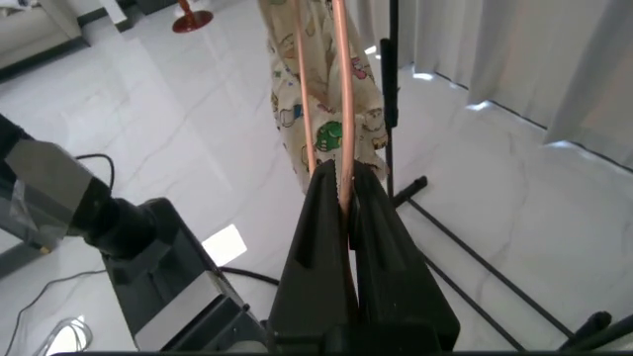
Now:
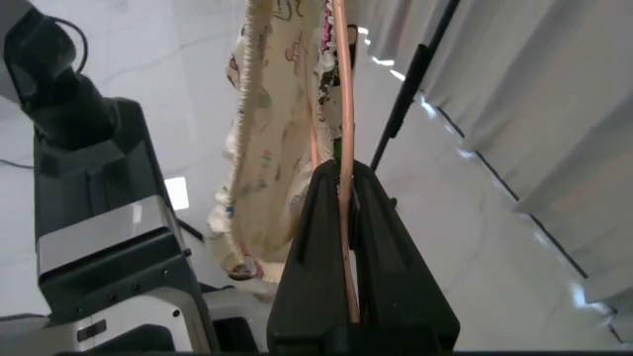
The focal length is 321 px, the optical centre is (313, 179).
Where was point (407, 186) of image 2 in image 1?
[432, 158]
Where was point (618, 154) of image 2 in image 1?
[629, 49]
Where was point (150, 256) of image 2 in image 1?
[219, 321]
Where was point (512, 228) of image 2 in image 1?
[552, 160]
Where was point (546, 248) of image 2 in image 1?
[595, 166]
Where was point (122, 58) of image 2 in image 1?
[141, 147]
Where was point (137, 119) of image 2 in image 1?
[170, 212]
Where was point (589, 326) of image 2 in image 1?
out of view
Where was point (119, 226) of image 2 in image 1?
[187, 306]
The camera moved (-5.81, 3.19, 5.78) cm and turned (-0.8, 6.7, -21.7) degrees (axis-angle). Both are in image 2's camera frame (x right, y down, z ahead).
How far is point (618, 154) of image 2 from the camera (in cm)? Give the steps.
In image 1: (629, 49)
Lens distortion: too large to triangulate
Depth ≈ 104.1 cm
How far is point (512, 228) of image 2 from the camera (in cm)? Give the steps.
In image 1: (552, 160)
Lens distortion: small
With the camera's turn undone = (552, 160) rotated by (0.8, -6.7, 21.7) degrees = (491, 234)
Parallax in x = 491 − 512 = -21 px
Pixels from centre = 491 − 313 = 178 px
Depth = (focal length × move right − pixels from centre × move ahead) ÷ parallax = (321 × (-5.81) − 178 × 5.78) ÷ (-21) = (-1865.01 − 1028.84) ÷ (-21) = -2893.85 ÷ (-21) = 137.8 cm
